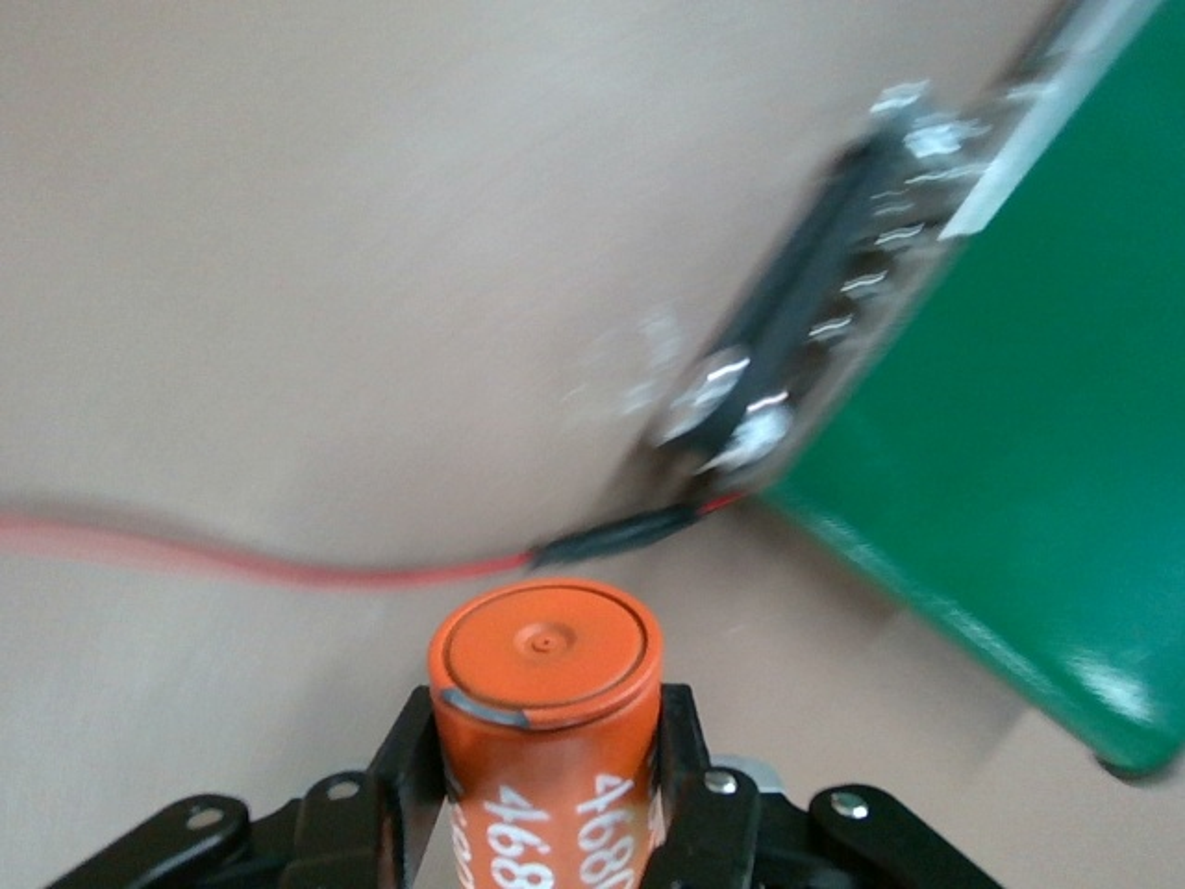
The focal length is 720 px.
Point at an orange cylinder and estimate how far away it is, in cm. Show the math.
Location: (545, 667)
Endpoints: (441, 733), (654, 733)
Size in the image = 654 - 441 = 213 px
True size ≈ 4.0 cm
Depth = focal length * true size / size in the image = 720 * 4.0 / 213 = 13.5 cm
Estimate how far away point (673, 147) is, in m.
0.229
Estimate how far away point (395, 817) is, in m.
0.120
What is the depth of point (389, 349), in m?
0.225
